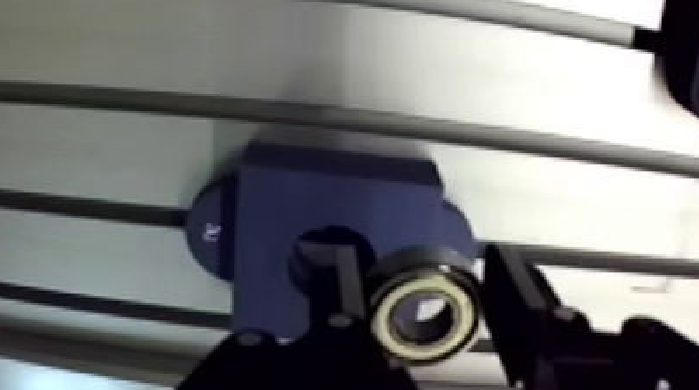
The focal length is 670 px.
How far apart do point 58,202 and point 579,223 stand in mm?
228

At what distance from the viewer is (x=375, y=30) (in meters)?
0.244

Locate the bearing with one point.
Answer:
(426, 317)

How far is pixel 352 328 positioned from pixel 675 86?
7.34 inches

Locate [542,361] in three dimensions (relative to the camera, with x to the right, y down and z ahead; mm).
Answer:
(38, 32, 125)

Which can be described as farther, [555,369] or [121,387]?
[121,387]

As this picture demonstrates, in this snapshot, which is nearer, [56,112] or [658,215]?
[56,112]

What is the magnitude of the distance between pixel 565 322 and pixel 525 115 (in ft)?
0.451

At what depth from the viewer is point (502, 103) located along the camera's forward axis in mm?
256

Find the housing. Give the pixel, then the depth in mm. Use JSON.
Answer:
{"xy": [304, 204], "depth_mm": 245}

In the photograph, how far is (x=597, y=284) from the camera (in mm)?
291

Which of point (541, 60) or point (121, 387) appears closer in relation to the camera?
point (541, 60)

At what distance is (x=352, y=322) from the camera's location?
134mm

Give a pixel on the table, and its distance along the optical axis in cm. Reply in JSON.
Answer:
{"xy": [95, 46], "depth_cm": 24.3}

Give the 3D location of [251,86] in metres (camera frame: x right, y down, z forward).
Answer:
(-0.037, -0.042, 0.251)

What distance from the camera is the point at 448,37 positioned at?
0.804ft

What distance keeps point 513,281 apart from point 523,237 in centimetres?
13.0

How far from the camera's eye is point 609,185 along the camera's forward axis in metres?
0.271

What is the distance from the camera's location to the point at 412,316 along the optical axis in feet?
0.592

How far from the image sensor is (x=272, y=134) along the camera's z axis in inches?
10.20
